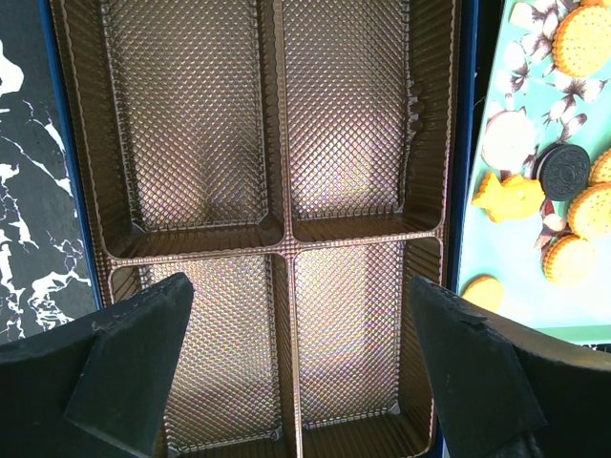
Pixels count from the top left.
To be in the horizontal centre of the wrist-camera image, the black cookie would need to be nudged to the left.
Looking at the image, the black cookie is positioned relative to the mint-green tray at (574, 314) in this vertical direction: up.
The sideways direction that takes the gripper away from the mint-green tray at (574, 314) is left.
